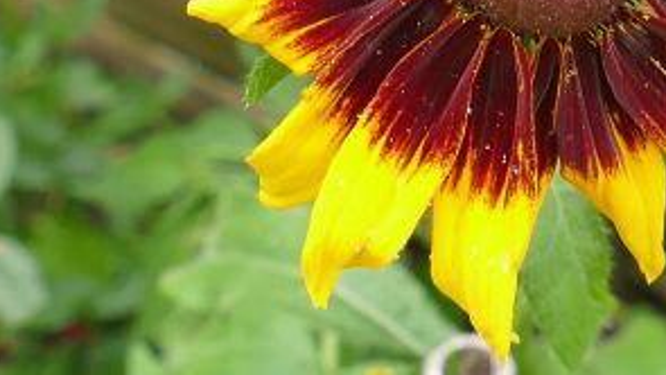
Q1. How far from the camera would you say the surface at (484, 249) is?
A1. About 0.275 m.

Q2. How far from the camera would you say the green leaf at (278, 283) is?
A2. About 0.388 m.

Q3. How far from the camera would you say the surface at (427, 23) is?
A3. About 0.286 m.

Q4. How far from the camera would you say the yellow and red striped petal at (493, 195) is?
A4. About 0.277 m.

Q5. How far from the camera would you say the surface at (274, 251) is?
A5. About 0.394 m.

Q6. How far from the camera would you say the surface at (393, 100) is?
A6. About 0.280 m.

